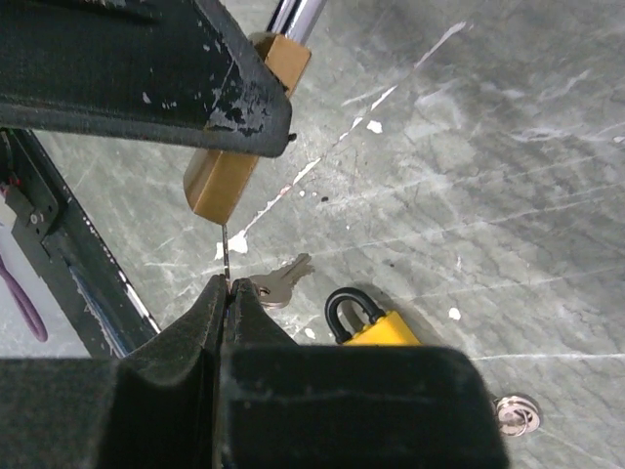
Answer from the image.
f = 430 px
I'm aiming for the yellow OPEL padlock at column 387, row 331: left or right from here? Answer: right
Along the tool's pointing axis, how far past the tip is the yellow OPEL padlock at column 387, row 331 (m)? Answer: 0.028 m
